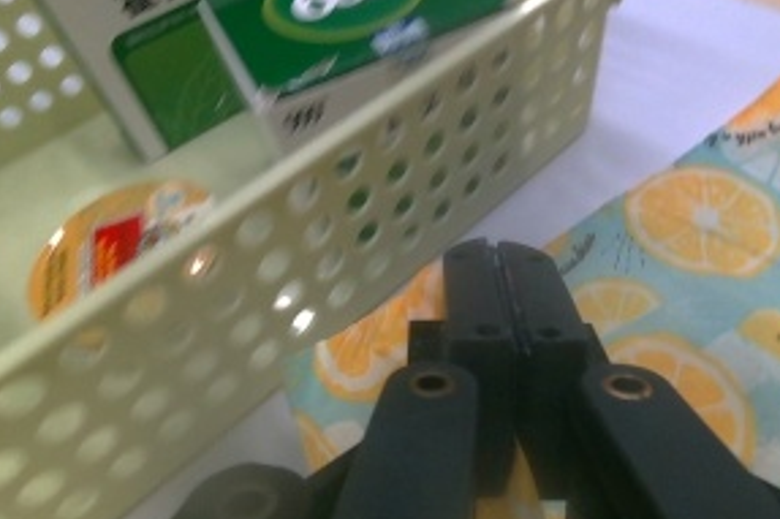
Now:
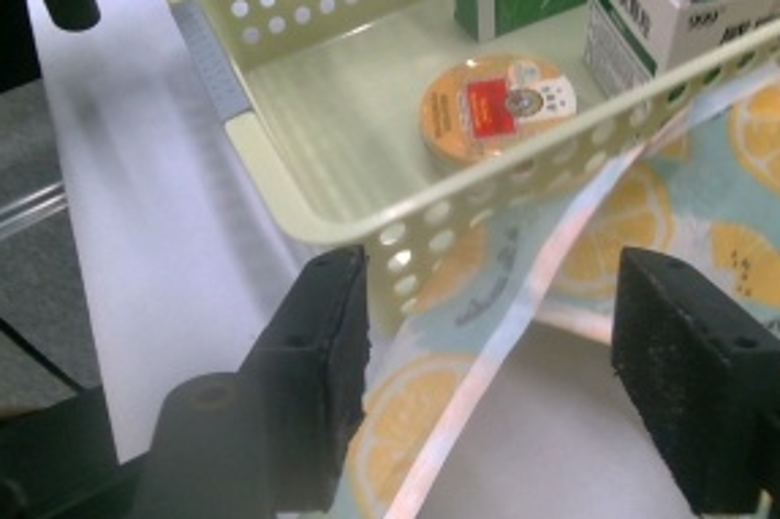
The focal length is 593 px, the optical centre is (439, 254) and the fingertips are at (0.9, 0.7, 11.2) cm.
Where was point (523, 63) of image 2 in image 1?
[167, 189]
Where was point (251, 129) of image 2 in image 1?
out of view
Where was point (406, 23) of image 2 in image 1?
[66, 152]
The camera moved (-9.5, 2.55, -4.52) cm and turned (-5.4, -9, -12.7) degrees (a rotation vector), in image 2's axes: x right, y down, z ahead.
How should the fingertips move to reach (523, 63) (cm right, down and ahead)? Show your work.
Match in image 1: (167, 189)
Lens distortion: small
Corrected for the turn = (167, 189) rotated by (5.4, 9, 12.7) degrees = (294, 91)
Shift in x = 294 - 523 = -229 px
Pixels from centre = 294 - 439 = -145 px
Depth = (focal length · move right - pixels from centre · move ahead) / shift = (593 · (-9.5) - (-145) · (-4.52)) / (-229) = (-5633.5 - 655.4) / (-229) = -6288.9 / (-229) = 27.5 cm
Right of the camera = (x - centre x) · depth / focal length = (523 - 439) · 27.5 / 593 = 3.9 cm
Down from the camera = (y - centre y) · depth / focal length = (63 - 254) · 27.5 / 593 = -8.9 cm
From the fingertips = (right, down, depth) - fingertips = (3.9, -8.9, 27.5) - (0.9, 0.7, 11.2) = (3.0, -9.6, 16.3) cm
Would the fingertips close on that exact spot? no
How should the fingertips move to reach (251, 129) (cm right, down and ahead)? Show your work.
Match in image 1: out of view, so can't triangulate
Estimated depth ≈ 18.4 cm
Right of the camera = (x - centre x) · depth / focal length = (251 - 439) · 18.4 / 593 = -5.8 cm
Down from the camera = (y - centre y) · depth / focal length = (129 - 254) · 18.4 / 593 = -3.9 cm
From the fingertips = (right, down, depth) - fingertips = (-5.8, -3.9, 18.4) - (0.9, 0.7, 11.2) = (-6.7, -4.6, 7.2) cm
Would the fingertips close on that exact spot? no
